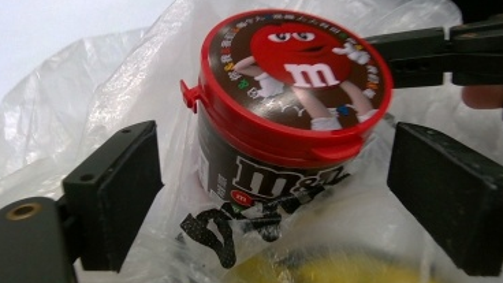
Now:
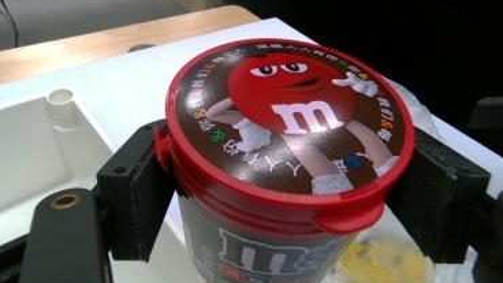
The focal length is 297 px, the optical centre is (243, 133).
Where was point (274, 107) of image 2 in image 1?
moved
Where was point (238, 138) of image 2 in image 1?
moved
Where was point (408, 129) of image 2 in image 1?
on the gripper
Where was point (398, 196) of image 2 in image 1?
on the gripper
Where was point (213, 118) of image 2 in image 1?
moved
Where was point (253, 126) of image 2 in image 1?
moved
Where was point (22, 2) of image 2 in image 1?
out of view
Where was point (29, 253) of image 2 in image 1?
on the gripper
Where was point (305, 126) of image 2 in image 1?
moved
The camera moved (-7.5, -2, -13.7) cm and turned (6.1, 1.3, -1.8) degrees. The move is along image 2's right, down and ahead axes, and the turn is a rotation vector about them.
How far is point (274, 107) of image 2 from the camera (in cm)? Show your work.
In image 1: it moved, so can't triangulate
Estimated depth ≈ 8.0 cm
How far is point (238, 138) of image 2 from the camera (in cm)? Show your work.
In image 1: it moved, so can't triangulate
Estimated depth ≈ 7.1 cm
